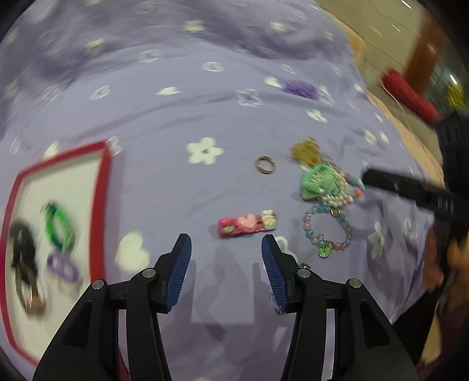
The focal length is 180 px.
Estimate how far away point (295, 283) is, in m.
0.067
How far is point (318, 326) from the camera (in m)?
0.042
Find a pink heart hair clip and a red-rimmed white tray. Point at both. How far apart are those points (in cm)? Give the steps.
Pink heart hair clip: pixel (249, 224), depth ≈ 16.7 cm
Red-rimmed white tray: pixel (74, 178), depth ≈ 18.4 cm
Gap in the image plane ≈ 23.8 cm
Depth gap = 18.4 − 16.7 = 1.7 cm
Total distance = √(gap in the image plane² + depth gap²) = √(23.8² + 1.7²) = 23.9 cm
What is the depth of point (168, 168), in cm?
20.3
